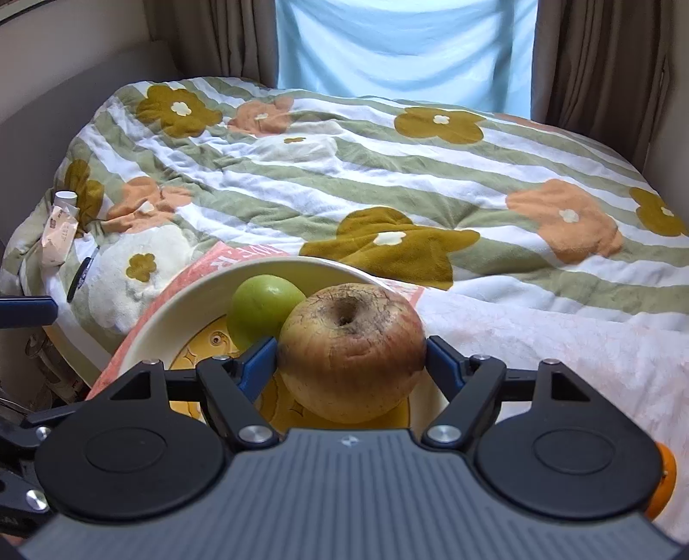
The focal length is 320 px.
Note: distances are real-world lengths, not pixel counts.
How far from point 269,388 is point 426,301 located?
0.433ft

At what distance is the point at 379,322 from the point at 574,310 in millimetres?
476

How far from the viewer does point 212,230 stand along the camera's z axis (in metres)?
0.618

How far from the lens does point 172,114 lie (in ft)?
2.819

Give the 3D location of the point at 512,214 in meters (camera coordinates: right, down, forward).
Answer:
(0.327, -0.100, 0.574)

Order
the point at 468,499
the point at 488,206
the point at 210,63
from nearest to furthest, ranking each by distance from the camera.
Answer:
the point at 468,499 → the point at 488,206 → the point at 210,63

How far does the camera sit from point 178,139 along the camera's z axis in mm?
834

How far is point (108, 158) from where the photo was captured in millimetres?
711

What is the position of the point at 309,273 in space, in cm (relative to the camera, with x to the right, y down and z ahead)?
(-2.6, 0.6, 21.3)

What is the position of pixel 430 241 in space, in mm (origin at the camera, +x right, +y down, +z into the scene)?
(136, -38, 515)

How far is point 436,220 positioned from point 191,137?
78.0 centimetres

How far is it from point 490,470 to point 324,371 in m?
0.079

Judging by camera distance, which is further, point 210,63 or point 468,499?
point 210,63

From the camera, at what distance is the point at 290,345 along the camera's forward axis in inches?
4.91

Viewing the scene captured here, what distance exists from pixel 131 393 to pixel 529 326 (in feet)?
0.814

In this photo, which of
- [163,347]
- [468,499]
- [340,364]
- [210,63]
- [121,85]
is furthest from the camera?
[210,63]

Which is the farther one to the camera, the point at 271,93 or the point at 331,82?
the point at 331,82

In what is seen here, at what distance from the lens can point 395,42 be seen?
1.087m

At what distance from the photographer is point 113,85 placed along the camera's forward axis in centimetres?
85.2

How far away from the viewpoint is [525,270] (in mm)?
482

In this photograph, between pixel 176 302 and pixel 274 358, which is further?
pixel 176 302

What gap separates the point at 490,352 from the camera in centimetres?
19.2

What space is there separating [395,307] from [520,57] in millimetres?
1387
